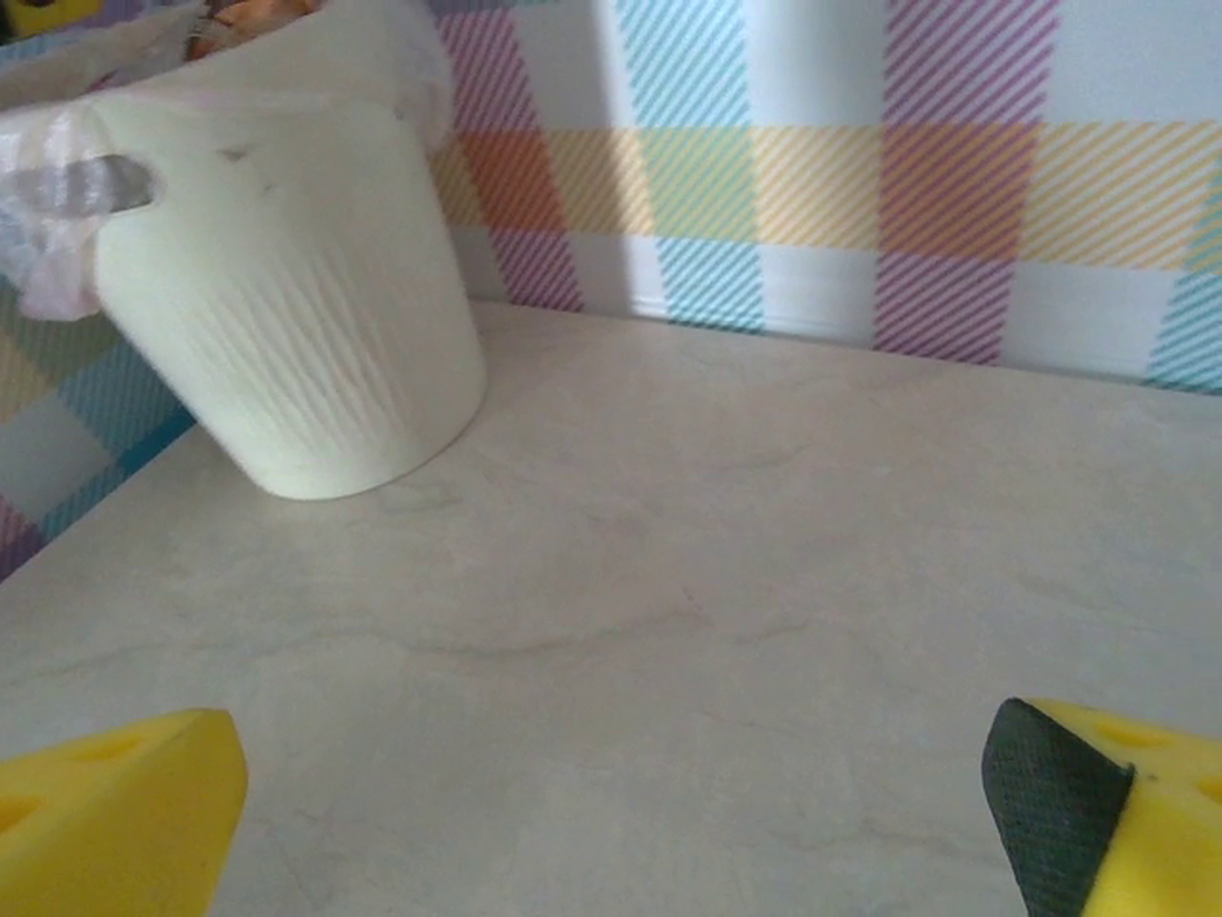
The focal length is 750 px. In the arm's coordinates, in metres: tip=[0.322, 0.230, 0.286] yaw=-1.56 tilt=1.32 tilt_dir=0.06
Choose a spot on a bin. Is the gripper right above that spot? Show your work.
Bin: at (287, 306)
Where the gripper would land: below the picture
Offset right in the picture ≈ -0.203 m
Offset up in the picture ≈ 0.335 m
Picture right, in the arm's axes = (cos(yaw), sin(yaw)) = (cos(-1.56), sin(-1.56)) = (0.011, -1.000)
Picture up, in the arm's axes = (-sin(yaw), cos(yaw)) = (1.000, 0.011)
Move = offset right * picture right + offset up * picture up = -0.203 * (0.011, -1.000) + 0.335 * (1.000, 0.011) = (0.333, 0.207) m
New position = tip + move = (0.322, 0.230) + (0.333, 0.207) = (0.655, 0.437) m
Distance to move = sqrt(0.333^2 + 0.207^2) = 0.392 m
Lined up (within 0.02 m)? 0.392 >= 0.02, so no
